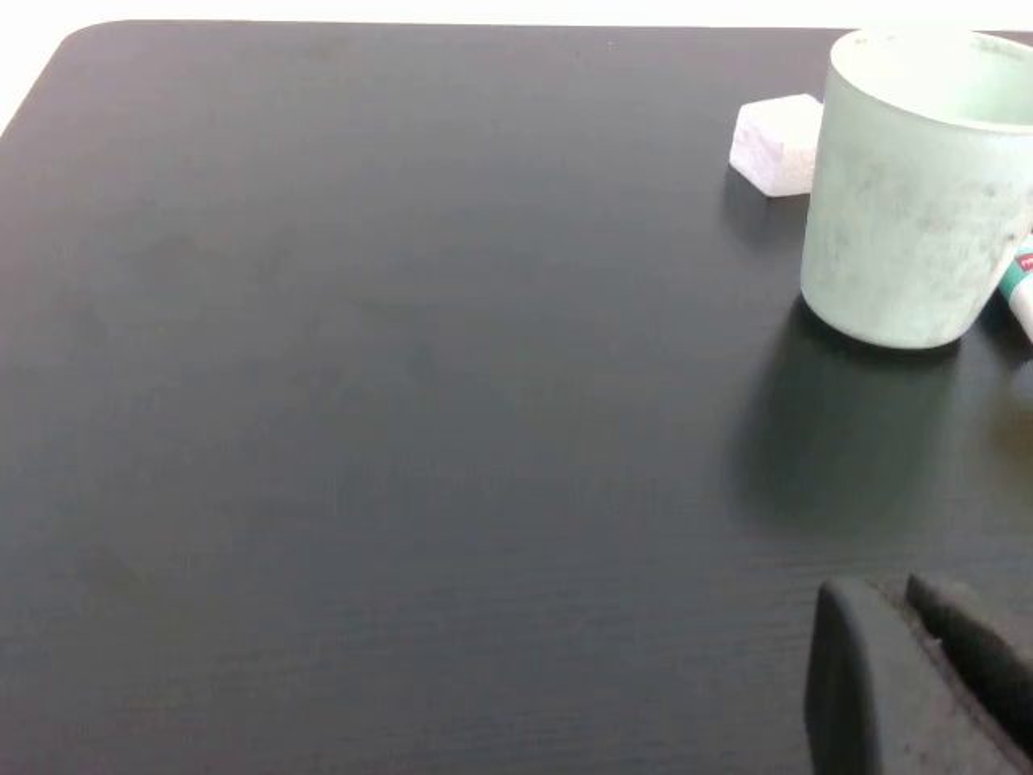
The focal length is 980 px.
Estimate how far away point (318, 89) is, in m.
0.475
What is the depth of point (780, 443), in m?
0.290
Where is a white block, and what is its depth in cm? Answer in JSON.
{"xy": [777, 129], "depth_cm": 40.3}
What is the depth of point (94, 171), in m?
0.398
